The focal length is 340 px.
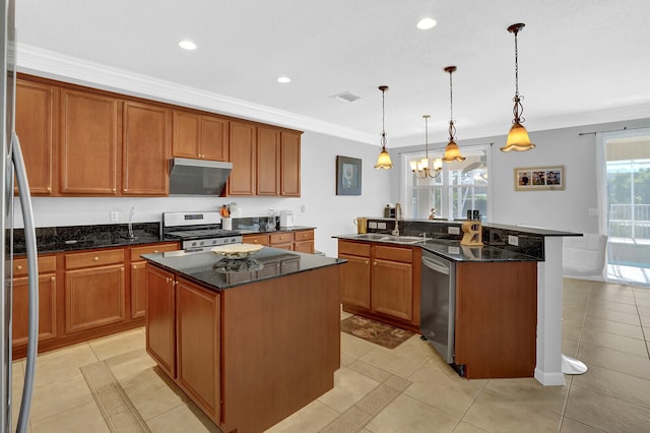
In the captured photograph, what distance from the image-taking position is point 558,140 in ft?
18.4

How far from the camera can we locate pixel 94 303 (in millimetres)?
3133

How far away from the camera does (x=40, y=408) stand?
2119 mm

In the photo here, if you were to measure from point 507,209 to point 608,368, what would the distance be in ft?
12.8

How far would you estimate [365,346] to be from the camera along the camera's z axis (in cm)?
304

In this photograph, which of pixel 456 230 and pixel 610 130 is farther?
pixel 610 130

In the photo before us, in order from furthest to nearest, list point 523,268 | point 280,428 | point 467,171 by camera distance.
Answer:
point 467,171 > point 523,268 > point 280,428

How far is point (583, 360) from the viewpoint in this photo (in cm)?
277

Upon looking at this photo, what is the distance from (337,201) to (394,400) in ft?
14.5

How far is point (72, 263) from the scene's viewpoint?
298 cm

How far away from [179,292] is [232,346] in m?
0.55

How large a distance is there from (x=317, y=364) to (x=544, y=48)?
11.0 feet

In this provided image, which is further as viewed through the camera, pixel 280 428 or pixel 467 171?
pixel 467 171

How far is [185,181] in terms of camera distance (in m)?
4.08

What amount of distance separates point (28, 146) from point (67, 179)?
0.38 metres

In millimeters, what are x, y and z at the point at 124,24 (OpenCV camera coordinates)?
(-1575, -1503, 2643)

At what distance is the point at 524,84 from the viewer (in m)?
4.06

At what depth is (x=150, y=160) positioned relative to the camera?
3740 mm

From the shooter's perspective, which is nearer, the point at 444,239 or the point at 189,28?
the point at 189,28

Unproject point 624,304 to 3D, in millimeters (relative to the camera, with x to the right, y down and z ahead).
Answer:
(3721, 1093, 4188)

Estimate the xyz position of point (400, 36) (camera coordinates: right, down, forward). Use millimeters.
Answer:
(637, -1517, 2832)

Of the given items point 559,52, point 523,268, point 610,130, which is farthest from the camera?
point 610,130

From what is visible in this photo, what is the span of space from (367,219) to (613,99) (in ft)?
12.3
